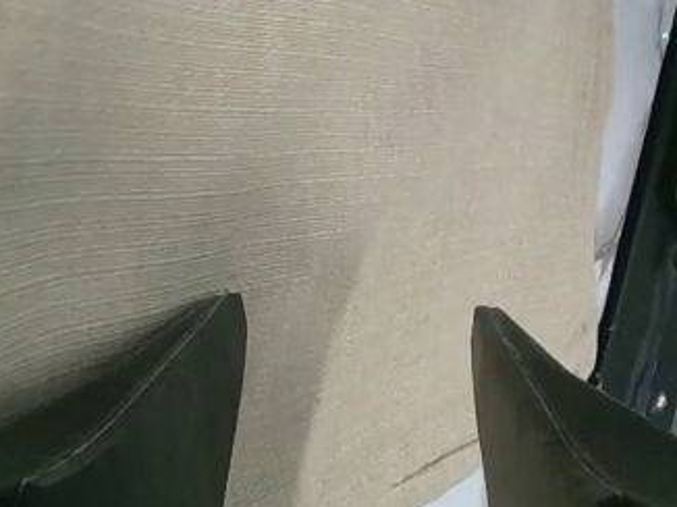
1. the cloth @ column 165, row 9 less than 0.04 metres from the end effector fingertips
No.
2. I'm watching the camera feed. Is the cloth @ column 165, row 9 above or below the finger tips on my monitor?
Above.
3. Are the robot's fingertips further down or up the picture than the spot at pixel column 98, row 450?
Up.
